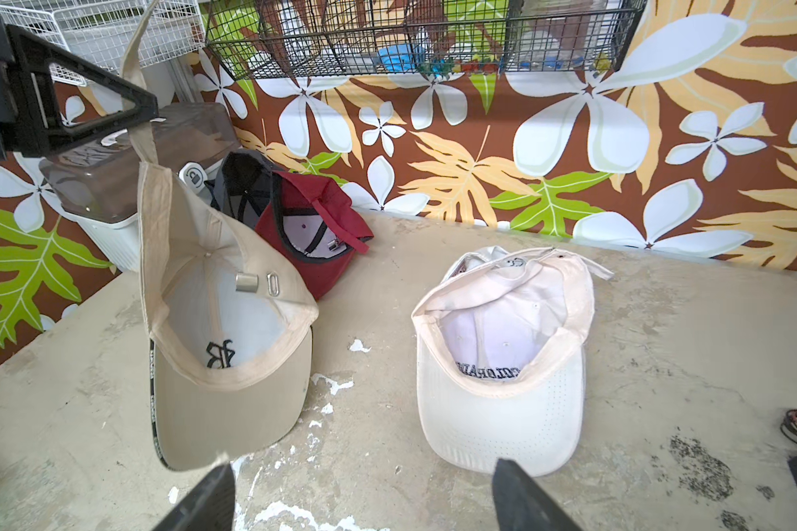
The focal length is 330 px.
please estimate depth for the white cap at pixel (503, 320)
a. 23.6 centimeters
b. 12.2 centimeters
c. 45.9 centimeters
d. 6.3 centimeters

c.

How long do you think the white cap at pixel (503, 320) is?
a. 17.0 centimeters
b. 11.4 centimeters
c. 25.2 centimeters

c.

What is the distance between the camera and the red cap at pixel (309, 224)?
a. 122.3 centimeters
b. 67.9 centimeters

b.

